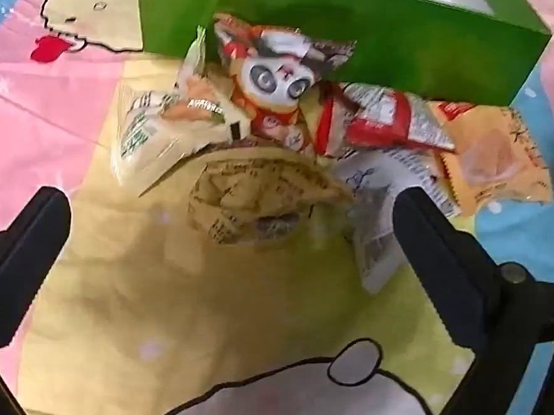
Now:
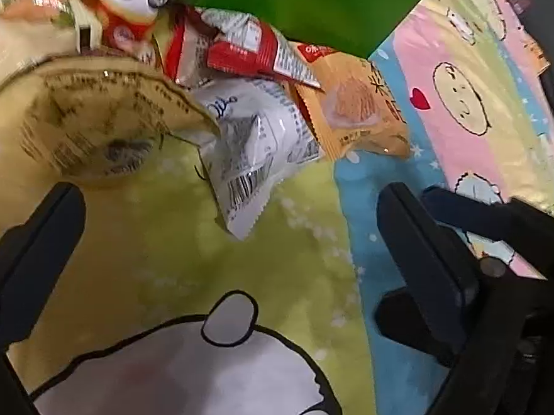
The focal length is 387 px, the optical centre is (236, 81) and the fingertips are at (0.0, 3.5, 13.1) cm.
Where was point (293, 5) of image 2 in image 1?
[434, 66]
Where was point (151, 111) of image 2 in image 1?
[292, 192]
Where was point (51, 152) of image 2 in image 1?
[210, 226]
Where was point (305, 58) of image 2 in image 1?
[444, 118]
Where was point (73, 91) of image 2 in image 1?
[229, 176]
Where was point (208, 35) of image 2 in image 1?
[352, 108]
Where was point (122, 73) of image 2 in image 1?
[268, 160]
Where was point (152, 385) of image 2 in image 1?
[276, 413]
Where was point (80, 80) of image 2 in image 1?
[234, 167]
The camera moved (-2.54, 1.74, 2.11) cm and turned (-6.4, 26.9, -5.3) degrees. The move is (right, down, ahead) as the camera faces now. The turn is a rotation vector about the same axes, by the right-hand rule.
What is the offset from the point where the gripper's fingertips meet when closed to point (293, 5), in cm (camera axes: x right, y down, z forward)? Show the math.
In image 1: (434, 66)
Lens distortion: too large to triangulate
Depth ≈ 23.6 cm
Right of the camera = (x - centre x) * depth / focal length = (293 - 236) * 23.6 / 387 = 3.5 cm
Down from the camera = (y - centre y) * depth / focal length = (5 - 81) * 23.6 / 387 = -4.6 cm
From the fingertips = (right, down, depth) - fingertips = (3.5, -4.6, 23.6) - (0.0, 3.5, 13.1) = (3.5, -8.1, 10.5) cm
Between the fingers? no
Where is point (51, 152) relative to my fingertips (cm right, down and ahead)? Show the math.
In image 1: (210, 226)
Lens distortion: too large to triangulate
Depth ≈ 12.4 cm
Right of the camera ≈ -6.5 cm
Down from the camera ≈ 2.5 cm
From the fingertips = (right, down, depth) - fingertips = (-6.5, 2.5, 12.4) - (0.0, 3.5, 13.1) = (-6.5, -1.0, -0.7) cm
Between the fingers? no
